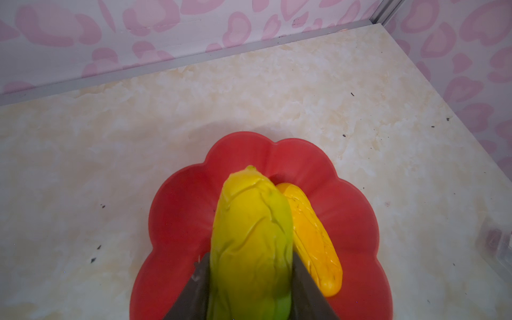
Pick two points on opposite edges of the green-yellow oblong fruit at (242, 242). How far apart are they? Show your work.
True size ~ 3.7 cm
Opposite edges: (211, 242), (292, 244)
Size in pixels = sqrt((292 - 211)**2 + (244 - 242)**2) = 81 px
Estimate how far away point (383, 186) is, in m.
0.29
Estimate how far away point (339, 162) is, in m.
0.29
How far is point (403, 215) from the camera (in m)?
0.28
